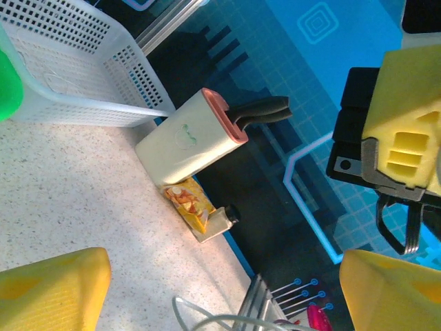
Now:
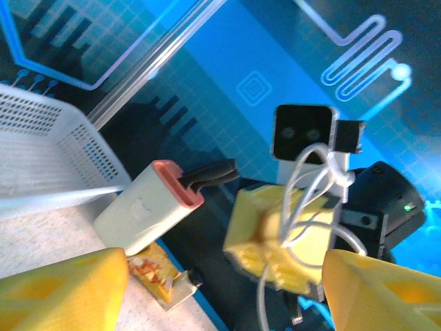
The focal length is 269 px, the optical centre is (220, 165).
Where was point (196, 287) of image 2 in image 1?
[231, 223]
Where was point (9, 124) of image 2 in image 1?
[59, 33]
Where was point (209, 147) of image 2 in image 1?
[258, 86]
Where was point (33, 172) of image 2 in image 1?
[81, 86]
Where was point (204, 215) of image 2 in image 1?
[242, 158]
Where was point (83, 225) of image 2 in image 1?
[126, 147]
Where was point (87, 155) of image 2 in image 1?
[133, 79]
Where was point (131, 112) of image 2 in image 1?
[179, 42]
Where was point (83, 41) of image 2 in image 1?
out of view
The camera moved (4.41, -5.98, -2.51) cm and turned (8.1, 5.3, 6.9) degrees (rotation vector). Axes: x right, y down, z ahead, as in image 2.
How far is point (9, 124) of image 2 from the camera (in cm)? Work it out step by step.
Same point in image 1: (59, 33)
Lens distortion: small
Corrected for the turn = (59, 33) rotated by (-8.1, -5.3, -6.9) degrees = (20, 92)
Parallax in y = 92 - 124 = -32 px
Pixels from centre = 92 - 165 = -73 px
Depth = (focal length * move down - pixels from centre * move ahead) / parallax = (269 * (-5.98) - (-73) * (-2.51)) / (-32) = (-1608.62 - 183.23) / (-32) = -1791.85 / (-32) = 56.0 cm
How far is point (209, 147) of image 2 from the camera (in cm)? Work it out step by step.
Same point in image 1: (258, 86)
Lens distortion: small
Corrected for the turn = (258, 86) rotated by (-8.1, -5.3, -6.9) degrees = (225, 124)
Parallax in y = 124 - 147 = -23 px
Pixels from centre = 124 - 165 = -41 px
Depth = (focal length * move down - pixels from centre * move ahead) / parallax = (269 * (-5.98) - (-41) * (-2.51)) / (-23) = (-1608.62 - 102.91) / (-23) = -1711.53 / (-23) = 74.4 cm
